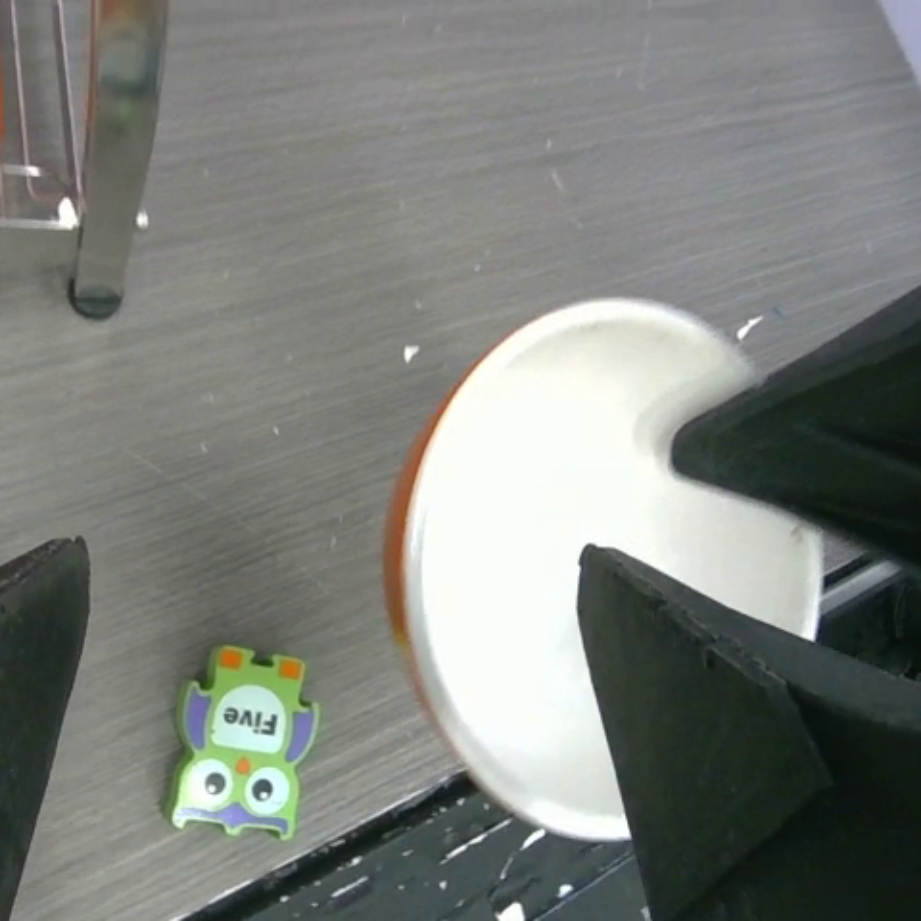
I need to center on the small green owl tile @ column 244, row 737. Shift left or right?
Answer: left
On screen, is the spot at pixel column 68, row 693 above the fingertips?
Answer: no
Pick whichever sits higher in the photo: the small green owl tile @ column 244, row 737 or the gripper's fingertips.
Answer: the gripper's fingertips
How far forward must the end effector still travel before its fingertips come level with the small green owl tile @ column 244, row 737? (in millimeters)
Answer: 44 mm
